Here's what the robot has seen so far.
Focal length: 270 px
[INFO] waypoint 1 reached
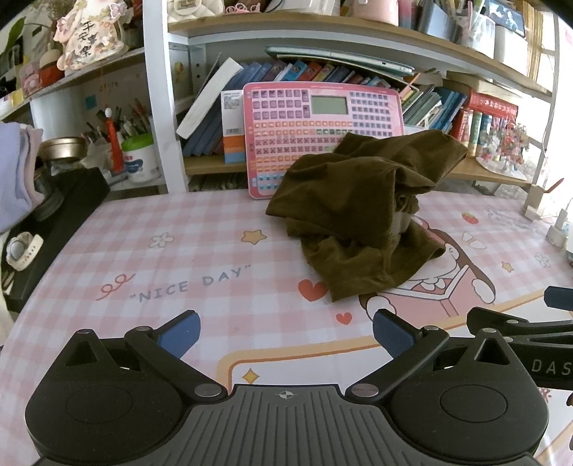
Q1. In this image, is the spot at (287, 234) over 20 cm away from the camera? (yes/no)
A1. Yes

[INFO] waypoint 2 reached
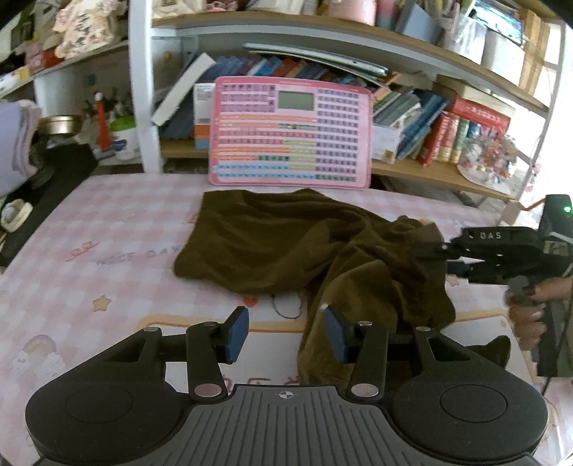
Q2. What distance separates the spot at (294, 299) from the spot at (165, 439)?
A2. 27.0 cm

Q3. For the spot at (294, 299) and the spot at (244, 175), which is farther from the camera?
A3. The spot at (244, 175)

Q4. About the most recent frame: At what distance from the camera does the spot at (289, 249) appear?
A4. 33.7 cm

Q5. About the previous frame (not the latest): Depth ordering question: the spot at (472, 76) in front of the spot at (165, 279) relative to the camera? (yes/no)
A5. No

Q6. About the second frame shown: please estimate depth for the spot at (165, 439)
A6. 4.1 cm

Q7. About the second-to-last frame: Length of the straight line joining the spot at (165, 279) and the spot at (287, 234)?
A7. 17.7 cm

